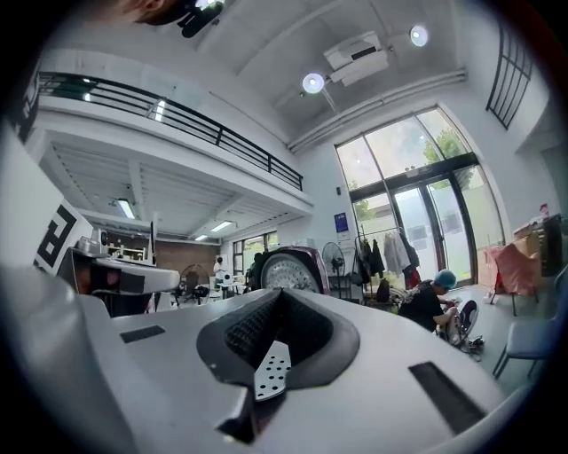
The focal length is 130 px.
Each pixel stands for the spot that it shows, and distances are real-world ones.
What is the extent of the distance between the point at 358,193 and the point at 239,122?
3550 mm

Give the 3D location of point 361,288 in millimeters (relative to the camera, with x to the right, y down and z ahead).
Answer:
(1702, 1397, 2521)

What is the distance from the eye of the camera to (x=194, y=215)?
3701 mm

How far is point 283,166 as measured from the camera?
11.827ft

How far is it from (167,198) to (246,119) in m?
2.884

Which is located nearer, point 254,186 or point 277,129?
point 254,186

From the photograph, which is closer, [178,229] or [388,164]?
[388,164]

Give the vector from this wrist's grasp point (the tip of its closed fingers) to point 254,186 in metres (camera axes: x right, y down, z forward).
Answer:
(-0.513, -0.729, 2.187)

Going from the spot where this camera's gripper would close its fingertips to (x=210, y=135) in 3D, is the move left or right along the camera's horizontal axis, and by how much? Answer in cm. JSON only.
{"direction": "left", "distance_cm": 133.5}

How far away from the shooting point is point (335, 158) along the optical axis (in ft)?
11.639

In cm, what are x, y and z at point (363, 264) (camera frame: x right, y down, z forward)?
(161.9, 81.2, 242.8)

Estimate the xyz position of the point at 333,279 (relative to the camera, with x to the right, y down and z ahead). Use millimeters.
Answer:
(1169, 1299, 2921)

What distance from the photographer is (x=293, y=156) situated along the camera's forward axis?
4.400 metres

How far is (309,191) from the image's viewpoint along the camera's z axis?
3.942m

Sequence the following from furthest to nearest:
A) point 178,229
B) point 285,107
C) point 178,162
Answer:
point 178,229 > point 285,107 > point 178,162

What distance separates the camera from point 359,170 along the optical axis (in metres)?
3.226

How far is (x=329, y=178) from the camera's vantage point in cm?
358.3

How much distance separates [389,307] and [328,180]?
336.8 cm

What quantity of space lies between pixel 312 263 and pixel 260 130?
4227 mm

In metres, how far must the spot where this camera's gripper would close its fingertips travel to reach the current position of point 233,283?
5.141

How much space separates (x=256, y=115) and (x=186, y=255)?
6205 mm

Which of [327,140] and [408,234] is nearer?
[408,234]

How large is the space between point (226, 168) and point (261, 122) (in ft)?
8.397

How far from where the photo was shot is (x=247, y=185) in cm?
218.1

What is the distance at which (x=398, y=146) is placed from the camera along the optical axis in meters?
2.563

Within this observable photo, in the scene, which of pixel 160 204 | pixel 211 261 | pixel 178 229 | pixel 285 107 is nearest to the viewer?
pixel 160 204

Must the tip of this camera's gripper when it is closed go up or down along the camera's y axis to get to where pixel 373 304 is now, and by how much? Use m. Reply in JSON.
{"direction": "down", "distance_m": 1.552}
